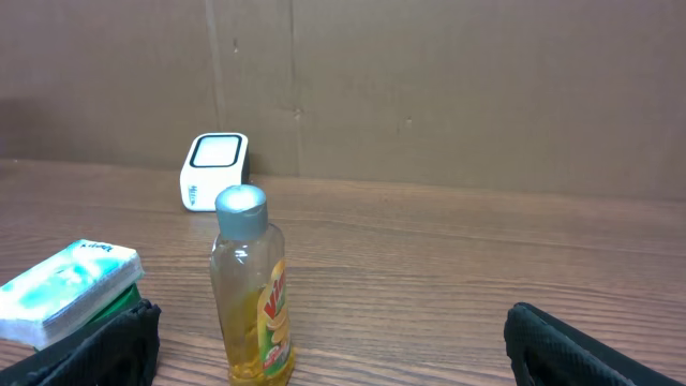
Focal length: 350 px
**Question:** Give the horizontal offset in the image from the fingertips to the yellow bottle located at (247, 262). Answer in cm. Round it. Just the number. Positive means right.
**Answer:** -6

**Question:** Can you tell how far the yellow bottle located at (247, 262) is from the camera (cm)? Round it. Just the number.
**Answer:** 22

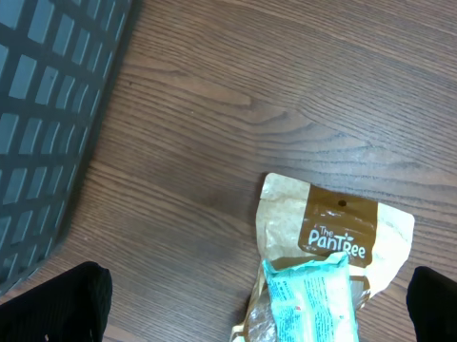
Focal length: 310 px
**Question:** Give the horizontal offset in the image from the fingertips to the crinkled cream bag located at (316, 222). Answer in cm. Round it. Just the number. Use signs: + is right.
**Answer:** +6

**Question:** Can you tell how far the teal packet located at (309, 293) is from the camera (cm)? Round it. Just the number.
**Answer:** 27

